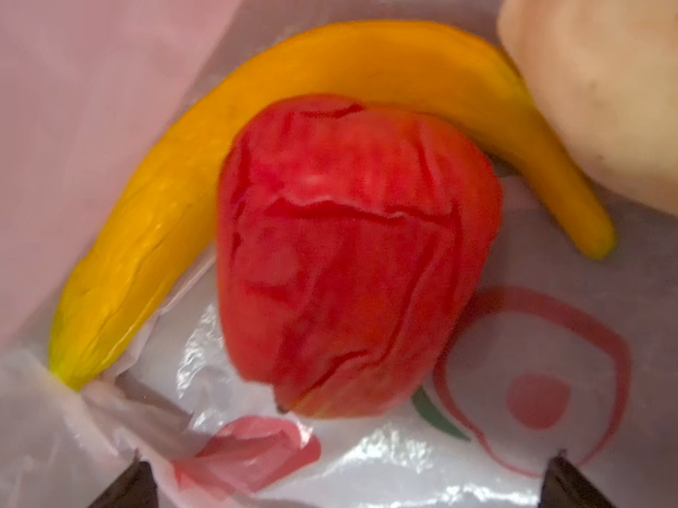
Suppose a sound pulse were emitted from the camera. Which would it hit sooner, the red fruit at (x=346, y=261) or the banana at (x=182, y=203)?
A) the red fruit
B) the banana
A

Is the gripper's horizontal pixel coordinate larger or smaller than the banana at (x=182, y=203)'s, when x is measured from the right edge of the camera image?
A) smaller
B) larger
A

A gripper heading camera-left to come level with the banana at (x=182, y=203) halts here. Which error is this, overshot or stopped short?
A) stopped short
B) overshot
A

